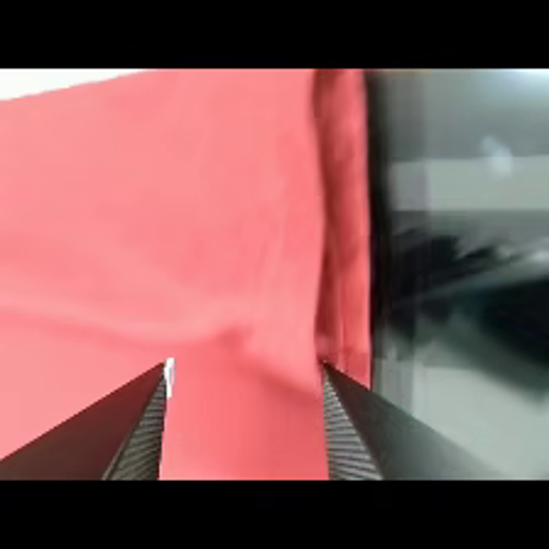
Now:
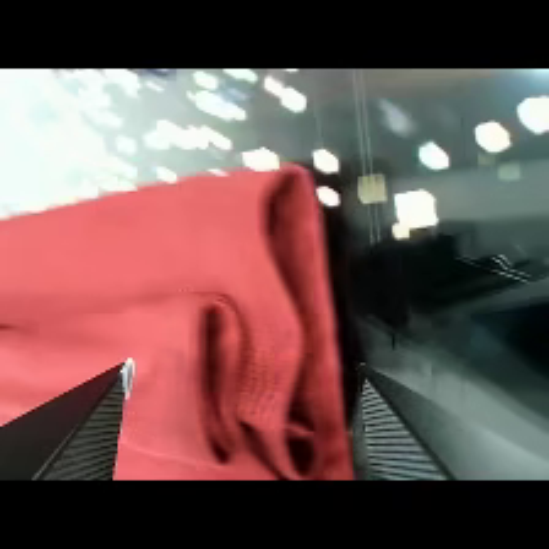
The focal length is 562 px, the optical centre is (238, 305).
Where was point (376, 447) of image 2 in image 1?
on the gripper
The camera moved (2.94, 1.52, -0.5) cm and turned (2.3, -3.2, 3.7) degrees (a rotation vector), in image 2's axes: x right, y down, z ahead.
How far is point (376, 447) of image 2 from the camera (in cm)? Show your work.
In image 1: it moves with the camera, so can't triangulate
Estimated depth ≈ 16.8 cm
